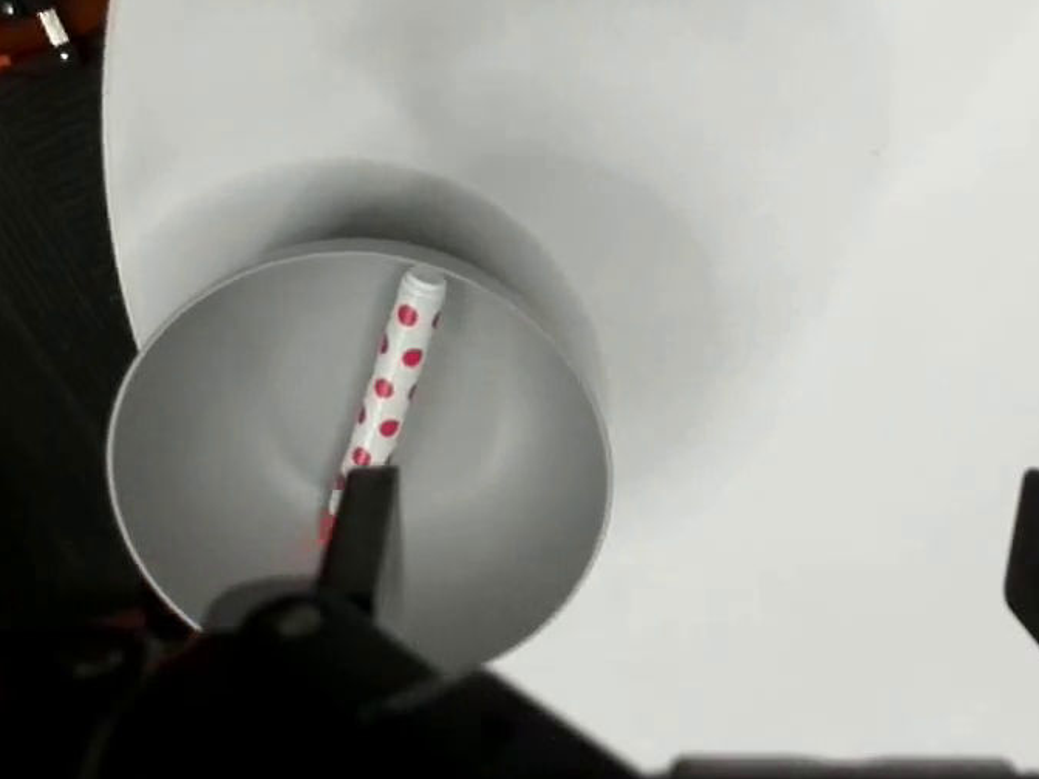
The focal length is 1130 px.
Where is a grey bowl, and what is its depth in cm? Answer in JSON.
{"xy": [235, 427], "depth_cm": 42.9}
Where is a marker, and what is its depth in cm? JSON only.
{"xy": [387, 387], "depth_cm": 42.0}
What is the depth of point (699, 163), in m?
0.41
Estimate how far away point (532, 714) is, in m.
0.09
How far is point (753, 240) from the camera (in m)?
0.42
